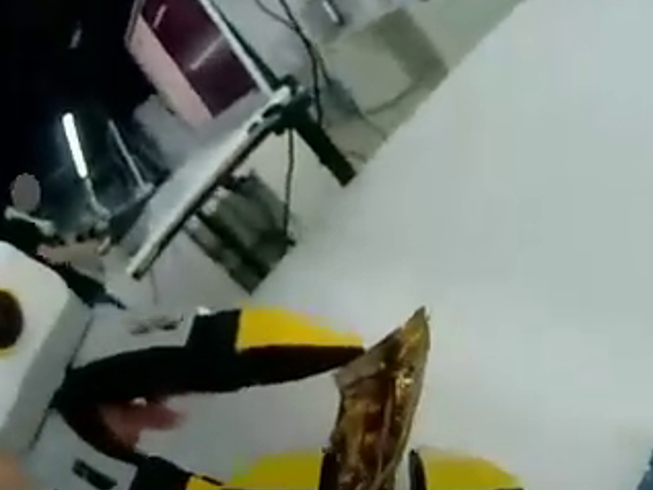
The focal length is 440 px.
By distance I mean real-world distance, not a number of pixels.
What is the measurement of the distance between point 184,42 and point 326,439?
1.649ft

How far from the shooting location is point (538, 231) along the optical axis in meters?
0.24

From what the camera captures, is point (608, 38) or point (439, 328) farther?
point (608, 38)

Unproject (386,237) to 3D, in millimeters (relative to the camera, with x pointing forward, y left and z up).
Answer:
(362, -49, 6)

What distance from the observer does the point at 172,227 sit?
1.379 feet

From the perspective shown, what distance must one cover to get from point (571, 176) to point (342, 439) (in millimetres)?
225

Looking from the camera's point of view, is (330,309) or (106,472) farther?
(330,309)

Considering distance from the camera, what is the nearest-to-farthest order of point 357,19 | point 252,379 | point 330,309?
1. point 252,379
2. point 330,309
3. point 357,19

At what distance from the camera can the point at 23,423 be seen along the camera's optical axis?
0.441ft

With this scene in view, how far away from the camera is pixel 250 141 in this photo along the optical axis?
1.488ft

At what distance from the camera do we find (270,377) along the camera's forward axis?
163 millimetres

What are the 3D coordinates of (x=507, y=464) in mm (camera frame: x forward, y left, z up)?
(150, -72, -89)

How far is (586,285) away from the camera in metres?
0.18

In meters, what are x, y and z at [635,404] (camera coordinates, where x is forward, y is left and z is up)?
(0.127, -0.115, -0.061)

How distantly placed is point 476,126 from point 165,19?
1.377 feet

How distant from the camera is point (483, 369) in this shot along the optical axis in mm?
197

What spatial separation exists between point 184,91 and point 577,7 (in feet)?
1.95

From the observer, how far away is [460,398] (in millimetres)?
193

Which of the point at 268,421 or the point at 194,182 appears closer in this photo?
the point at 268,421

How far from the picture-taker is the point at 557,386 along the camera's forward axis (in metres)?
0.16

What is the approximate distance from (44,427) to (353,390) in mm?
132

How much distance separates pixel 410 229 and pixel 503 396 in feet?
0.62

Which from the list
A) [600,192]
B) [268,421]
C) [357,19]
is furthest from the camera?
[357,19]
